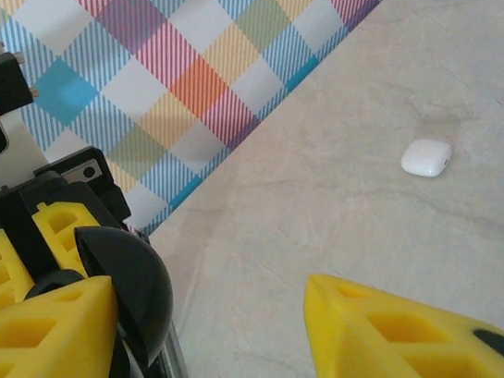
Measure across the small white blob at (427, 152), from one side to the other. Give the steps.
Actual span ≈ 4.3 cm
Edges: (422, 176), (430, 140)
Apparent span = √((430 − 422)² + (176 − 140)²) = 37 px
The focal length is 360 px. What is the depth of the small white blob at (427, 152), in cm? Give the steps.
Depth = focal length × actual span ÷ apparent span = 360 × 4.3 ÷ 37 = 41.8 cm
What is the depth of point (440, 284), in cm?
33.4
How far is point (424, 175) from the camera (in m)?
0.40
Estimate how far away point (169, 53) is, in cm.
65.6
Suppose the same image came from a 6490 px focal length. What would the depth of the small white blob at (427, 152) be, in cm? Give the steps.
Depth = focal length × actual span ÷ apparent span = 6490 × 4.3 ÷ 37 = 754.2 cm
